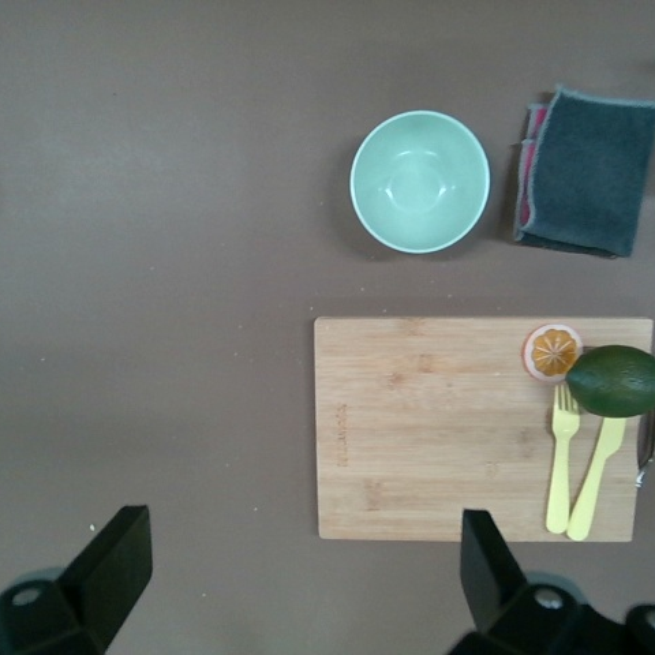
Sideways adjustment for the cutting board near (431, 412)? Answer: 0.101 metres to the right
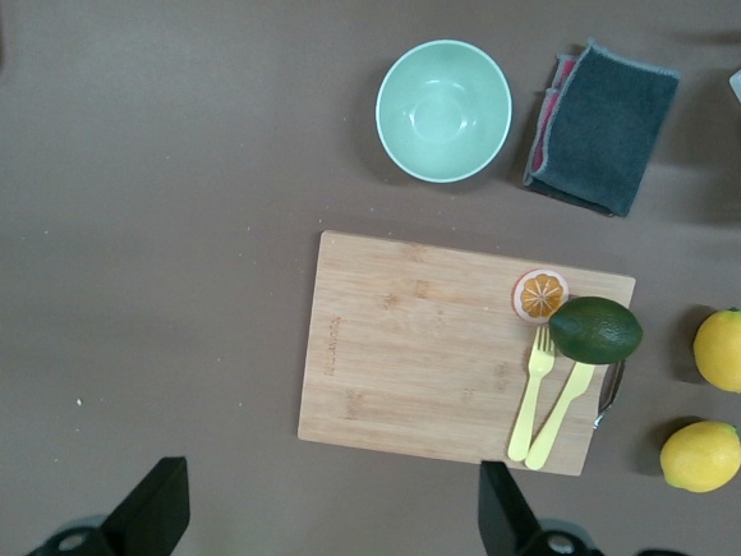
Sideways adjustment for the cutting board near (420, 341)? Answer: 0.068 metres to the right
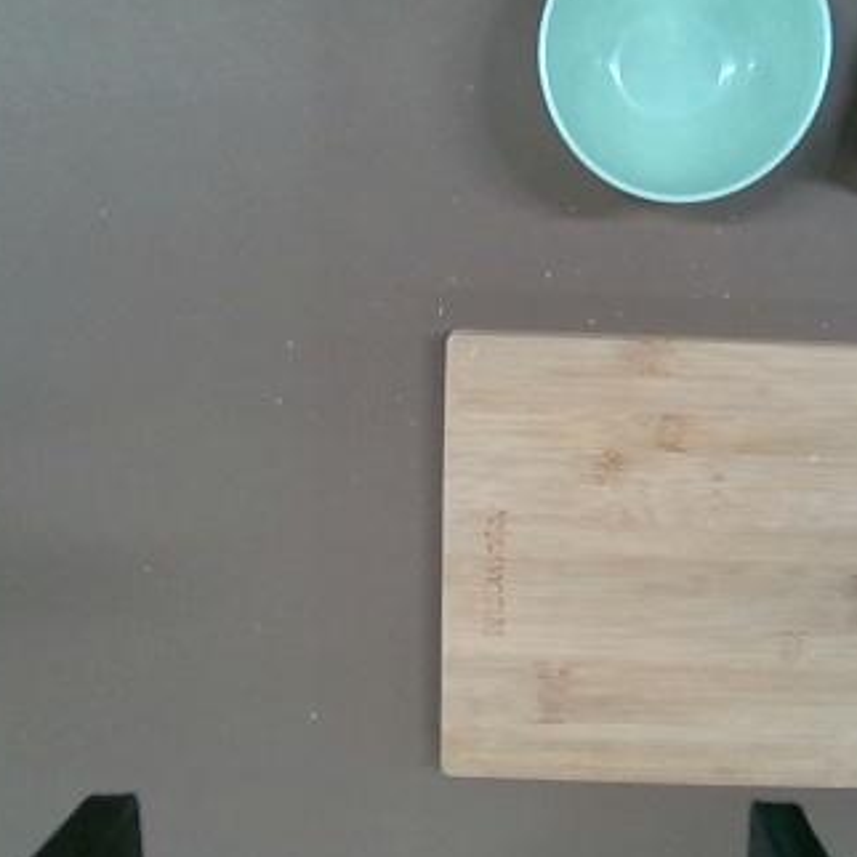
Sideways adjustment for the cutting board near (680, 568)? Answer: 0.093 metres to the right
